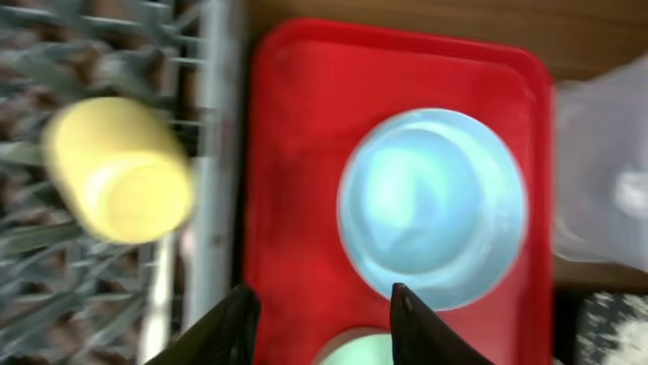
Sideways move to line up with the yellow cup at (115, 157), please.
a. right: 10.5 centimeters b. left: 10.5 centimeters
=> b
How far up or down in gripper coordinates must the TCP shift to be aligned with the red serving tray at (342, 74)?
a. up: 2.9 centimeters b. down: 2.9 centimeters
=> a
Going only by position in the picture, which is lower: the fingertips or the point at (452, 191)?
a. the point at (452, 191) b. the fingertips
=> b
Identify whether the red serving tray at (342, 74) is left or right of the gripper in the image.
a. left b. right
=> b
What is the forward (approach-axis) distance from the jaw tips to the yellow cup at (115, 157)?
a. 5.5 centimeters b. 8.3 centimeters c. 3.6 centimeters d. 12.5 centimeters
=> b
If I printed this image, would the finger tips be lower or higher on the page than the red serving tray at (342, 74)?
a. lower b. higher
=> a
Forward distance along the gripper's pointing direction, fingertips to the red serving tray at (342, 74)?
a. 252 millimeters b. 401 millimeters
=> a
